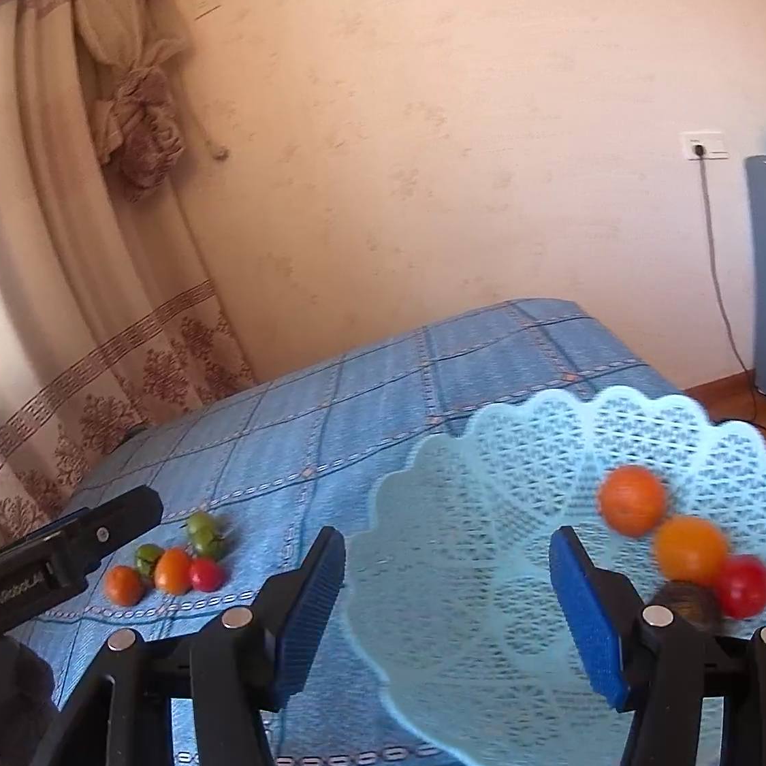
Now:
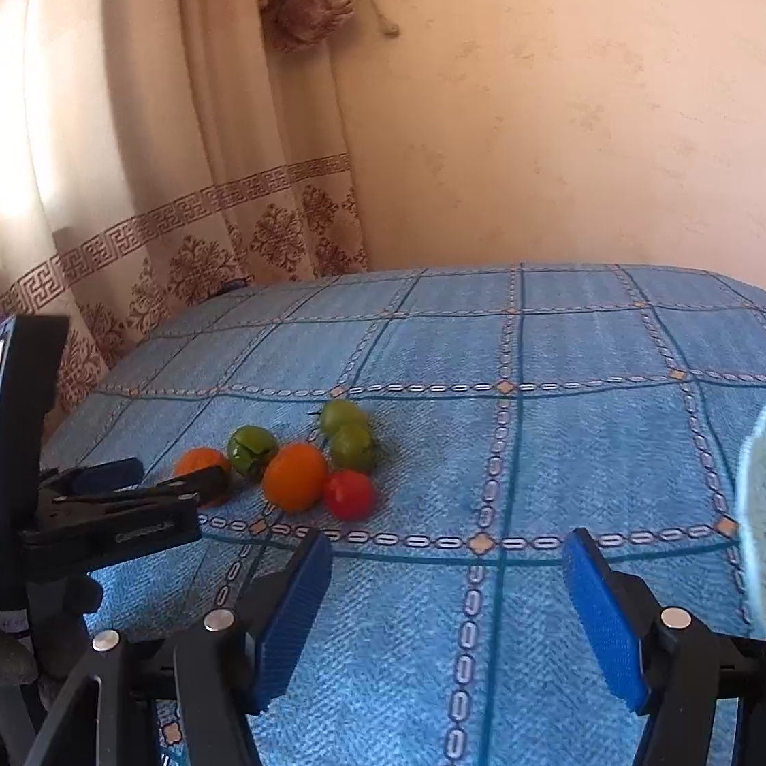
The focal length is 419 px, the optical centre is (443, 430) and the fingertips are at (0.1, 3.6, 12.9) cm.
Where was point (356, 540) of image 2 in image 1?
[214, 603]
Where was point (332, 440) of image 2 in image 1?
[193, 541]
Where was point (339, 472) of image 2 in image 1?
[195, 561]
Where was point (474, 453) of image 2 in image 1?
[281, 528]
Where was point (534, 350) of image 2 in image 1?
[332, 435]
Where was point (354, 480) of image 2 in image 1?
[204, 564]
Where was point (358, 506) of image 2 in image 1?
[209, 580]
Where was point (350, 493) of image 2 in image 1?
[203, 573]
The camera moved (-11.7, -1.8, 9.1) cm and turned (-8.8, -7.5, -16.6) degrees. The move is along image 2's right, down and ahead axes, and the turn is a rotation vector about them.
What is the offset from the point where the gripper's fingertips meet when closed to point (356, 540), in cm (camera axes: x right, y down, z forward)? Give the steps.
Match in image 1: (214, 603)
Lens distortion: too large to triangulate
Depth ≈ 20.9 cm
Right of the camera ≈ -4.5 cm
Down from the camera ≈ 5.7 cm
From the fingertips = (right, down, depth) − fingertips = (-4.5, 5.7, 20.9) − (0.1, 3.6, 12.9) = (-4.6, 2.1, 8.0) cm
Between the fingers? no
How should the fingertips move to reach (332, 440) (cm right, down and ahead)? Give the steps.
Match in image 1: (193, 541)
Lens distortion: too large to triangulate
Depth ≈ 24.1 cm
Right of the camera = (x − centre x) × depth / focal length = (332 − 443) × 24.1 / 419 = -6.4 cm
Down from the camera = (y − centre y) × depth / focal length = (440 − 430) × 24.1 / 419 = 0.6 cm
From the fingertips = (right, down, depth) − fingertips = (-6.4, 0.6, 24.1) − (0.1, 3.6, 12.9) = (-6.5, -3.0, 11.2) cm
Between the fingers? no
